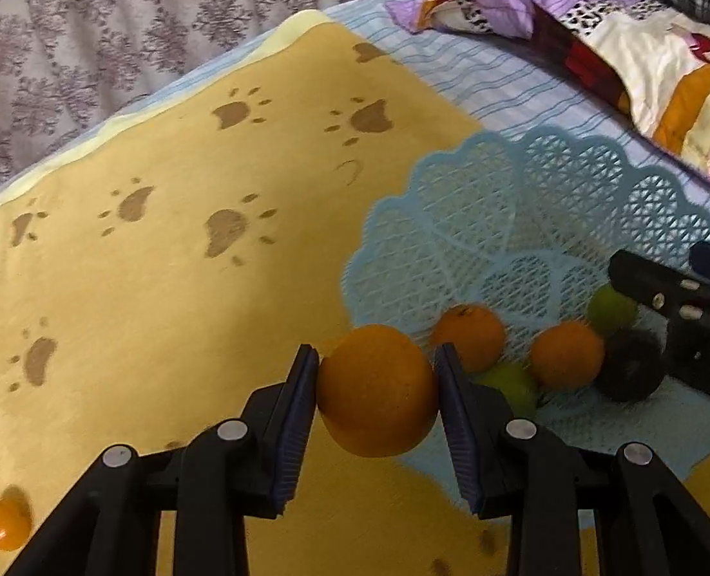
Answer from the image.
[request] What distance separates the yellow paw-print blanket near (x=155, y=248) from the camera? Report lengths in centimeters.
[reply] Looks like 28.2 centimeters.
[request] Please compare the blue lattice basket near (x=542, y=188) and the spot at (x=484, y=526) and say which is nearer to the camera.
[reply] The spot at (x=484, y=526) sits closer.
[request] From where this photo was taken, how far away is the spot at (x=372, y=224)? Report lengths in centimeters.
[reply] About 20.1 centimeters from the camera.
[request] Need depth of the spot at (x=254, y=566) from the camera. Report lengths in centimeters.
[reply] About 16.1 centimeters from the camera.
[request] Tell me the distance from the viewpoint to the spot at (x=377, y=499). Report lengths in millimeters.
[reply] 174 millimeters, roughly.
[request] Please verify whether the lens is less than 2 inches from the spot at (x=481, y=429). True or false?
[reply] false
